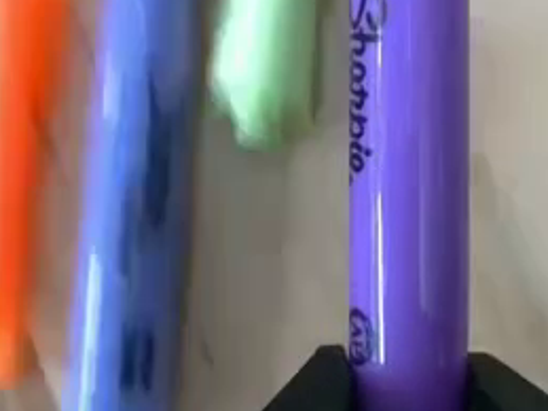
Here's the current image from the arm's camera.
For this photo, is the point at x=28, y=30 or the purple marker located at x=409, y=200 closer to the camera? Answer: the purple marker located at x=409, y=200
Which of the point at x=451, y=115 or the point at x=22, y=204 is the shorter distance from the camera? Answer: the point at x=451, y=115
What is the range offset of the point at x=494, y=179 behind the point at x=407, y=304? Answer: 42 mm
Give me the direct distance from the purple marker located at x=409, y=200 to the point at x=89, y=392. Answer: 68 mm
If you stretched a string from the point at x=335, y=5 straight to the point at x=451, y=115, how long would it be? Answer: 54 mm
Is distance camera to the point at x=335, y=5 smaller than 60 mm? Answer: no
